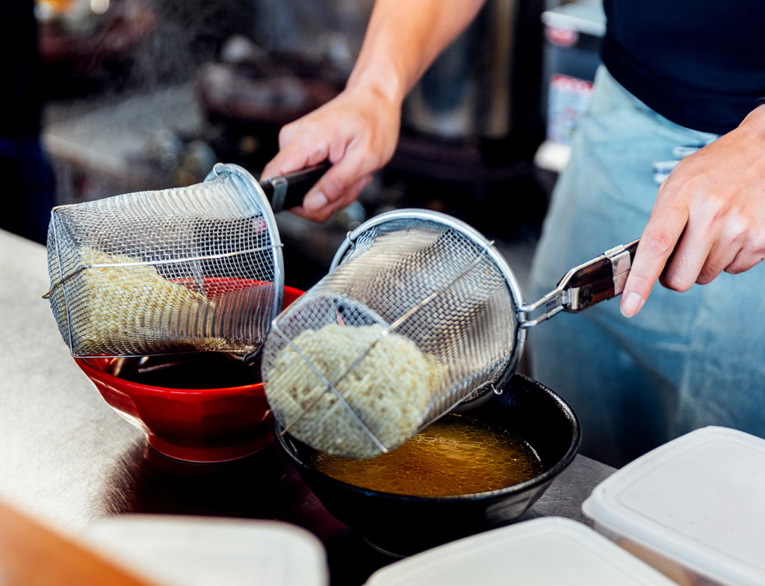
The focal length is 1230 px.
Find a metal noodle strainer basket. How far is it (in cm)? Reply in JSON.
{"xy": [409, 332], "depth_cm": 81.9}
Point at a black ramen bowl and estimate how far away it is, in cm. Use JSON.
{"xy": [461, 510], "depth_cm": 76.0}
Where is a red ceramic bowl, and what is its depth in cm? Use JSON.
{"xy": [190, 412], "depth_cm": 86.3}
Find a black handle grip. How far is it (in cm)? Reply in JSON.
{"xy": [601, 276], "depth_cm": 85.5}
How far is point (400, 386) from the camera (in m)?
0.786
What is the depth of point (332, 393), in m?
0.789
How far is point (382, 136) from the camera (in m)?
1.145
